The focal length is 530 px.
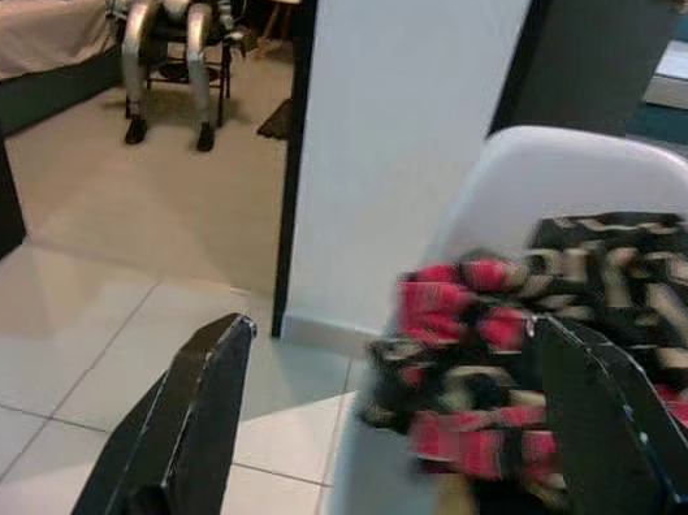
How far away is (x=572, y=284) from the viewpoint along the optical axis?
12.80 inches

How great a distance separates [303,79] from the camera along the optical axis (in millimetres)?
931

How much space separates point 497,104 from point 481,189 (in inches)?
18.42

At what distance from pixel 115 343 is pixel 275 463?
449 mm

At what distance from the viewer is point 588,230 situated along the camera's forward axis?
408 millimetres

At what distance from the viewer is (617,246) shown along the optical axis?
38.1 centimetres

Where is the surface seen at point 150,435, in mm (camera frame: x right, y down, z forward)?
(-27, 24, 73)

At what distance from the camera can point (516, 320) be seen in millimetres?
309

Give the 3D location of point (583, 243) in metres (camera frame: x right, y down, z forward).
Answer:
(0.181, -0.010, 0.396)

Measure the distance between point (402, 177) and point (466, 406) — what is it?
74.1 centimetres

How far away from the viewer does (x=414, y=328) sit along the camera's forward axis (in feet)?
1.059

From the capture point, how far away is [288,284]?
3.707 feet

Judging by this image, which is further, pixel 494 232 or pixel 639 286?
pixel 494 232

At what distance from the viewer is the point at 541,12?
83.0cm

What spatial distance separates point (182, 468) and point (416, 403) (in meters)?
0.281

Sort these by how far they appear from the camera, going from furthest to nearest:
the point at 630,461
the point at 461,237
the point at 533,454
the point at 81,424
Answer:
1. the point at 81,424
2. the point at 461,237
3. the point at 533,454
4. the point at 630,461

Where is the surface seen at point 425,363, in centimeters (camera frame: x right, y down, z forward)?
(5.2, 6.7, 33.6)

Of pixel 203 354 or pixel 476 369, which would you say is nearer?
pixel 203 354

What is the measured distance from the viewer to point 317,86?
934mm

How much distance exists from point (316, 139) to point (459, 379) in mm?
750

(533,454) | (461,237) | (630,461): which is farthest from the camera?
(461,237)

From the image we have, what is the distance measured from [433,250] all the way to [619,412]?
452 millimetres

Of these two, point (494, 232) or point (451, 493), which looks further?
point (494, 232)
